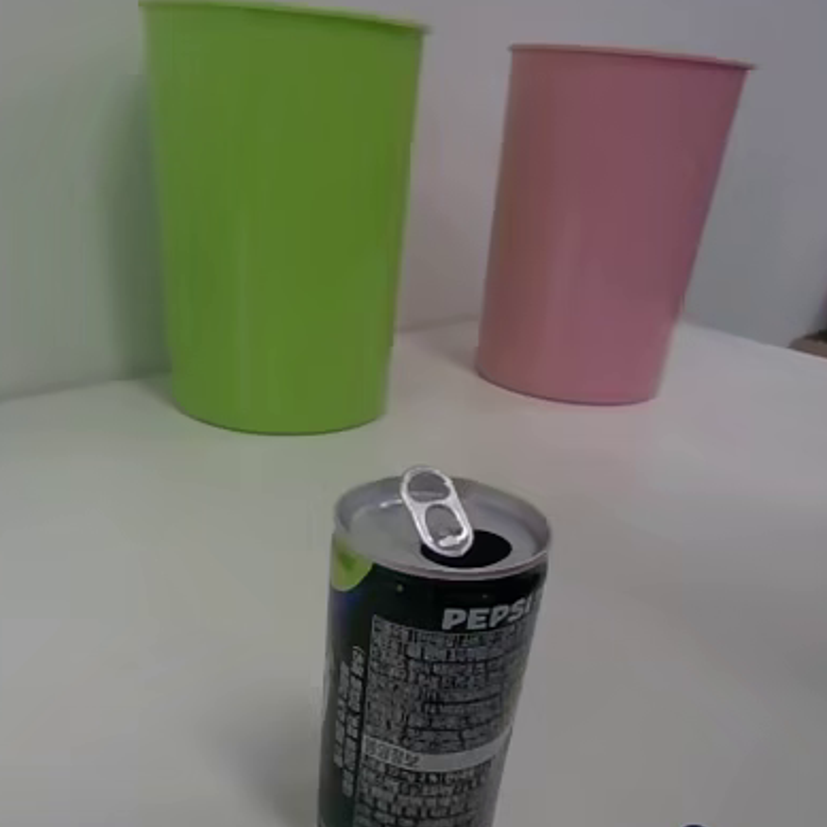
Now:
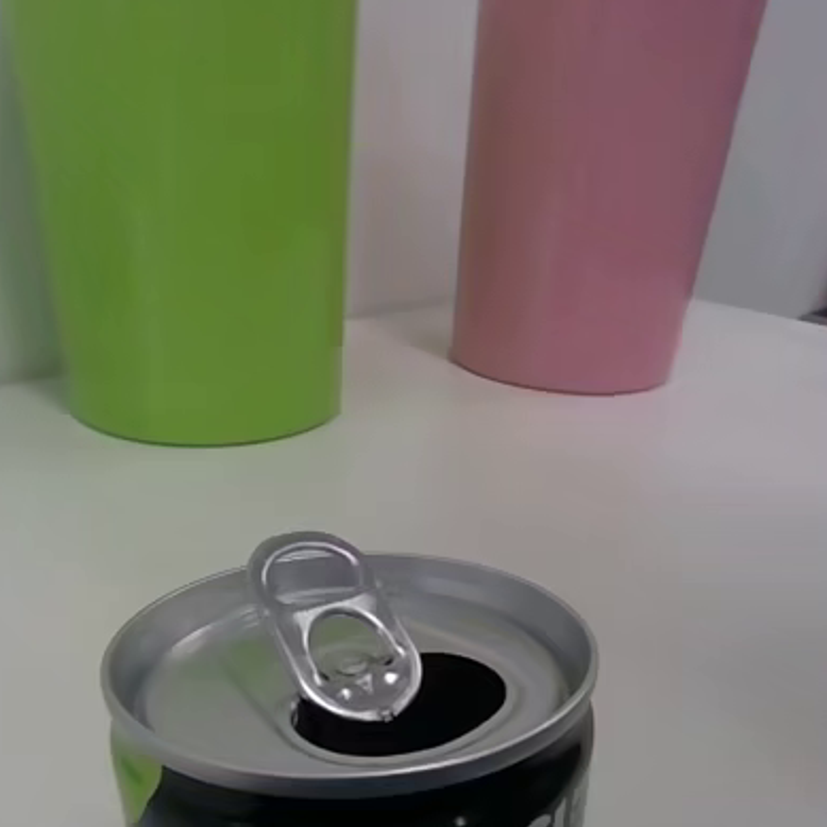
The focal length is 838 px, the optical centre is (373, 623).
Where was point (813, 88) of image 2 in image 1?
[806, 136]
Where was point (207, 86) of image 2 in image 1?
[305, 160]
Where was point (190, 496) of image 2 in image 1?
[276, 470]
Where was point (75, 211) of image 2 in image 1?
[195, 248]
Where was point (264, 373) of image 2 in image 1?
[332, 377]
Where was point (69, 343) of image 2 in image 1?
[177, 349]
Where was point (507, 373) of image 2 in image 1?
[523, 383]
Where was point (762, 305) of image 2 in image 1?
[758, 328]
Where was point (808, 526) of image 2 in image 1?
[754, 508]
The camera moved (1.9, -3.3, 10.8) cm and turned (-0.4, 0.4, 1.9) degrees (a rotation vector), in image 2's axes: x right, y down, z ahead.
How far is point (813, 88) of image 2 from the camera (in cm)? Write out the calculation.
Match in image 1: (806, 136)
Lens distortion: small
With the camera's turn undone = (806, 136) rotated by (0.4, -0.4, -1.9) degrees = (784, 116)
Shift in x = 784 - 813 = -29 px
Pixels from centre = 784 - 373 = 411 px
Depth = (focal length * move right - pixels from centre * move ahead) / shift = (838 * 1.9 - 411 * 10.8) / (-29) = (1592.2 - 4438.8) / (-29) = -2846.6 / (-29) = 98.2 cm
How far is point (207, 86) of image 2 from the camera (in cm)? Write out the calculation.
Match in image 1: (305, 160)
Lens distortion: small
With the camera's turn undone = (305, 160) rotated by (0.4, -0.4, -1.9) degrees = (283, 155)
Shift in x = 283 - 207 = 76 px
Pixels from centre = 283 - 373 = -90 px
Depth = (focal length * move right - pixels from centre * move ahead) / shift = (838 * 1.9 - (-90) * 10.8) / 76 = (1592.2 - (-972)) / 76 = 2564.2 / 76 = 33.7 cm
